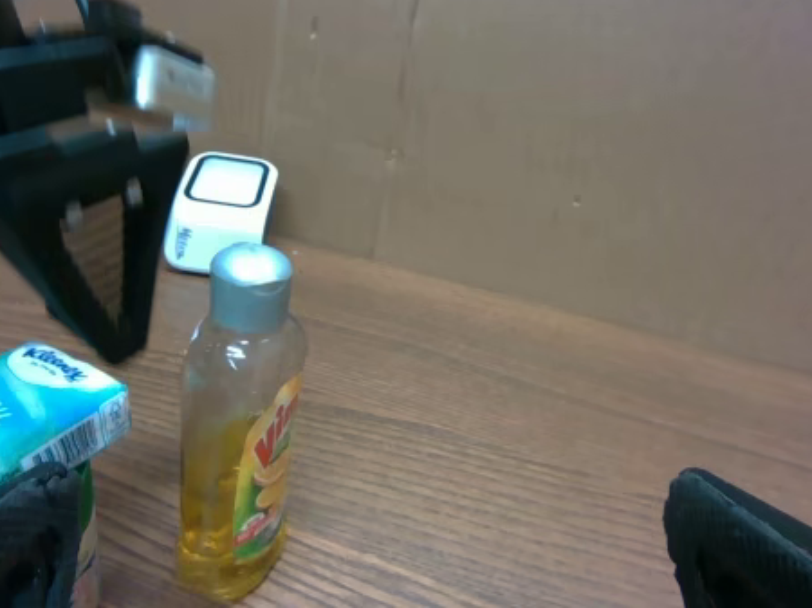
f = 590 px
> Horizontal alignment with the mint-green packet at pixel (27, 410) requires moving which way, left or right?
I'm going with left.
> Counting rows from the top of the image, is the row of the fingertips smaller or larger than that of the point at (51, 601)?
The row number is smaller for the fingertips.
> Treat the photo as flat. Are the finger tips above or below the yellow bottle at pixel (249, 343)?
The finger tips appear below the yellow bottle at pixel (249, 343) in the photo.
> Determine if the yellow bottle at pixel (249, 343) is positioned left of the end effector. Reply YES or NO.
YES
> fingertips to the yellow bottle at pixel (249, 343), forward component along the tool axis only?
0.120 meters or so.
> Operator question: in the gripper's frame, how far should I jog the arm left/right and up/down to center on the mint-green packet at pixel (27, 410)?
Move the gripper 0.108 meters left and 0.037 meters down.
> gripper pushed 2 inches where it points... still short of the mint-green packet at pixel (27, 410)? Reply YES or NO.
YES
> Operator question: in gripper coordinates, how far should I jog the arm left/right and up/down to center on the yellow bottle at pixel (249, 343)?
In the end effector's frame, pointing the fingers straight at the yellow bottle at pixel (249, 343) calls for a shift of 0.052 meters left and 0.043 meters down.
